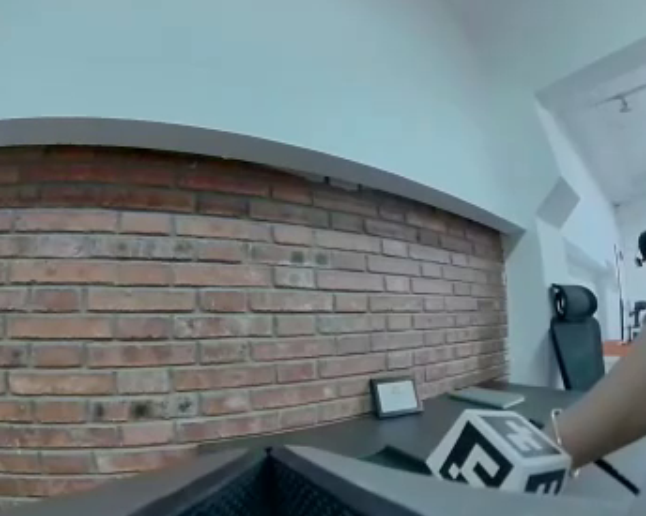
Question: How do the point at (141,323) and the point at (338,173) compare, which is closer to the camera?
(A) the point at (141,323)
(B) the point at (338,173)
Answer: (A) the point at (141,323)

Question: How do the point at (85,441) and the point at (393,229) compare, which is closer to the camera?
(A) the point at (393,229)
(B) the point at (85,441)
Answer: (B) the point at (85,441)

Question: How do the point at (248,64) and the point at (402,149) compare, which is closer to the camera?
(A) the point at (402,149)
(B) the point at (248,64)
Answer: (B) the point at (248,64)

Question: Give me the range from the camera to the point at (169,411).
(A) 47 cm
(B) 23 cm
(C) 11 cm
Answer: (A) 47 cm

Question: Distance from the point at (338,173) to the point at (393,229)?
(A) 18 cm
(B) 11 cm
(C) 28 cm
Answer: (C) 28 cm

